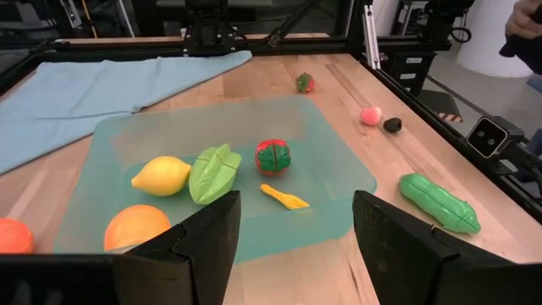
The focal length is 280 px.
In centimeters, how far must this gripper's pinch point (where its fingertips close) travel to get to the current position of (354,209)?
2.1

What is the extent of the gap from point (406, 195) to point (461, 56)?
3527 mm

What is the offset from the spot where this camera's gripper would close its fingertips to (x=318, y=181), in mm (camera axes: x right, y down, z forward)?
(45, 13, 225)

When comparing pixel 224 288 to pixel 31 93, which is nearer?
pixel 224 288

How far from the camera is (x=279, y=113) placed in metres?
0.375

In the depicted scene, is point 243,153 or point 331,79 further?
point 331,79

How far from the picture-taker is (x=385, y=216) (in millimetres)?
80

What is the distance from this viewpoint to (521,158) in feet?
1.084

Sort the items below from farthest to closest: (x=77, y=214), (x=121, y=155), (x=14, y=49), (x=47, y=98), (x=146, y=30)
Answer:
(x=14, y=49) → (x=146, y=30) → (x=47, y=98) → (x=121, y=155) → (x=77, y=214)

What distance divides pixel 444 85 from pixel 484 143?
2720mm

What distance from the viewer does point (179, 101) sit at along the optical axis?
0.480m

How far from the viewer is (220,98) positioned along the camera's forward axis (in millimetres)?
491

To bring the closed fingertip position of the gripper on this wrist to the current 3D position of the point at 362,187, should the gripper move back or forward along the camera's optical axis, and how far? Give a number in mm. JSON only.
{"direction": "forward", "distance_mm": 161}

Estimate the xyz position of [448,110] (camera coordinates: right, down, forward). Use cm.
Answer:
(143.5, -36.8, 223.2)

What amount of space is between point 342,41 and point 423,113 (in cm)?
34.1

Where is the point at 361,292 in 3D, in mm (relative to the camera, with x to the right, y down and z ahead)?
(74, 116, 231)

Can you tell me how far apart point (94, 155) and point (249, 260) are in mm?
182

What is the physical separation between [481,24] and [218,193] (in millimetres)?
3569

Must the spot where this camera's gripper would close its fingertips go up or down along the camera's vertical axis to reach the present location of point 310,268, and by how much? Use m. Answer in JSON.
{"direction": "down", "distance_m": 0.083}

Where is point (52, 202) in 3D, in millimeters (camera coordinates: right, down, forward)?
(-242, 51, 297)

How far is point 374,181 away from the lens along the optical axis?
249 millimetres

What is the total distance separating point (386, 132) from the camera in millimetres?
424

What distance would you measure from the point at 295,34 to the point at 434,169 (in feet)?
1.867

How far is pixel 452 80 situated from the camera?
272.8 centimetres

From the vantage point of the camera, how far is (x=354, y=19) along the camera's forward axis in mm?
652

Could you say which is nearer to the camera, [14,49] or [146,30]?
[146,30]

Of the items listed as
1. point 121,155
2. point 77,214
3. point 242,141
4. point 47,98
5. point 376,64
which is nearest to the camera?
point 77,214
